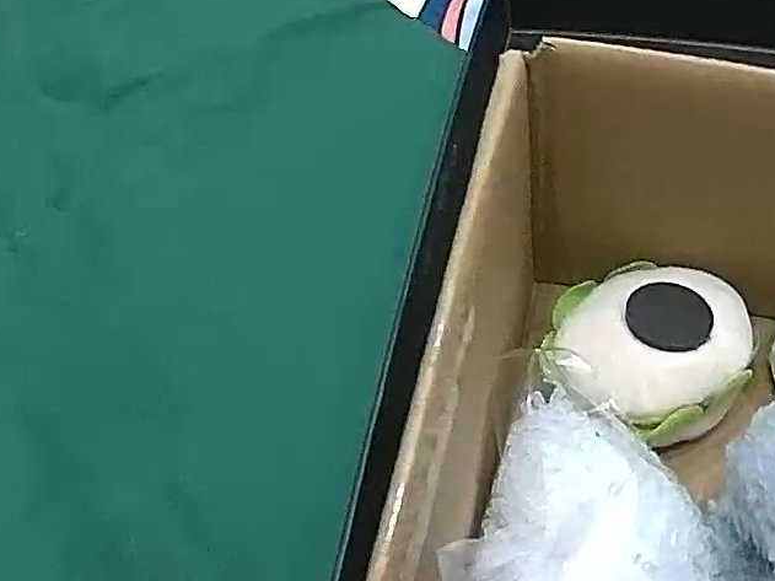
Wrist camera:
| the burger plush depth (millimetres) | 224 |
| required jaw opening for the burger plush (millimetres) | 53 |
